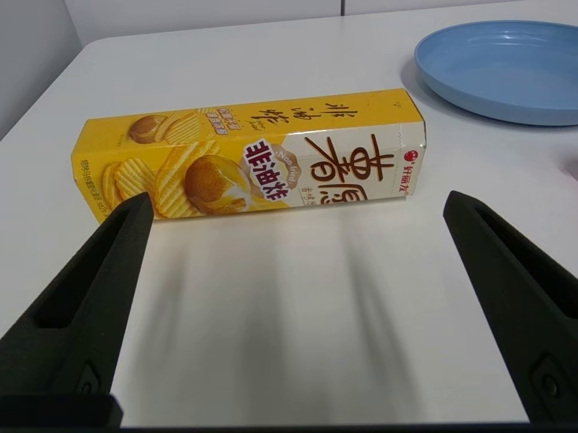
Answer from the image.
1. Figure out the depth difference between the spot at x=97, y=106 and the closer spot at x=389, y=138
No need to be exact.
Approx. 170 millimeters.
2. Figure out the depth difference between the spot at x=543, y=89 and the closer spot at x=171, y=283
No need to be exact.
Approx. 145 millimeters.
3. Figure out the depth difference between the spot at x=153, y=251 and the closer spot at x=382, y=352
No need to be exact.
Approx. 56 millimeters.
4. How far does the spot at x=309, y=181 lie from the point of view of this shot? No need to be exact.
Approx. 246 millimeters.
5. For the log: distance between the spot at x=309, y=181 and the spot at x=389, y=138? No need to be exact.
Approx. 54 millimeters.
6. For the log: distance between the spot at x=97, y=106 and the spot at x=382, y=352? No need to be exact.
Approx. 373 millimeters.
